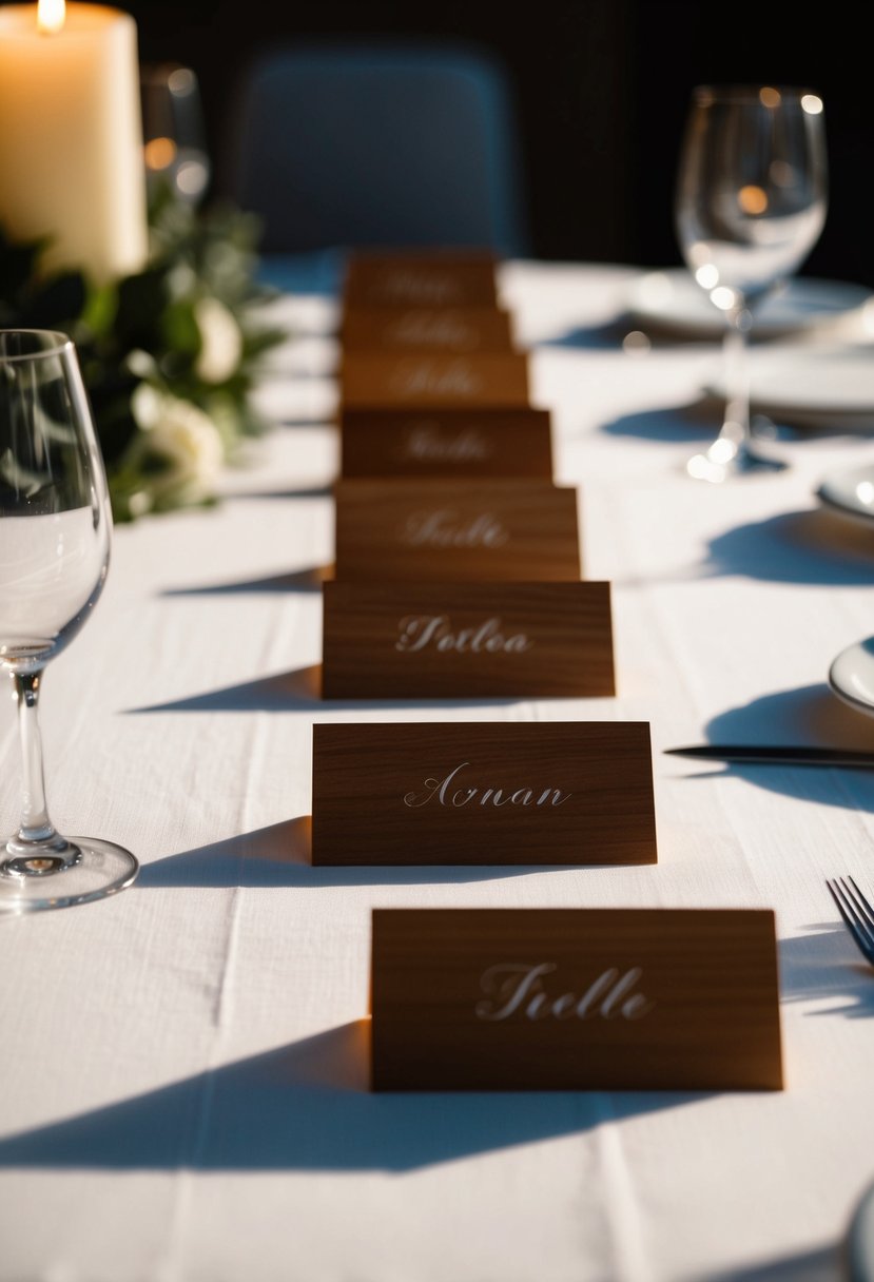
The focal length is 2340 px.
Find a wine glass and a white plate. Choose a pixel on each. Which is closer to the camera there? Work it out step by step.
Wine glass: pixel (749, 227), depth ≈ 132.5 cm
White plate: pixel (772, 315), depth ≈ 174.6 cm
Comparison: 132.5 < 174.6
Closer: wine glass
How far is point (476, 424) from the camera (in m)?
1.22
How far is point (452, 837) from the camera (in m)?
0.89
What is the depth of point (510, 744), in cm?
88.6
